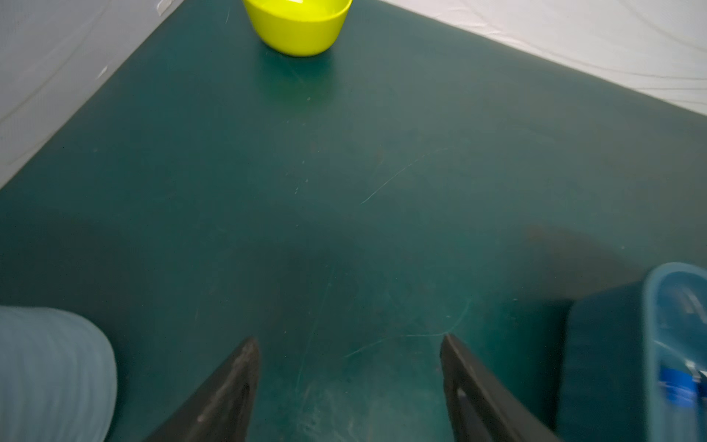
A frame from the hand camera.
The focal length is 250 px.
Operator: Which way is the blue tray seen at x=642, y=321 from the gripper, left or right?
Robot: Right.
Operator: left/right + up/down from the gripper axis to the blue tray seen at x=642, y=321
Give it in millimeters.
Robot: The gripper should go 164mm right and 25mm down.
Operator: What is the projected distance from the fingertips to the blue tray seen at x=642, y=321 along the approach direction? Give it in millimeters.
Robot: It's 35mm.
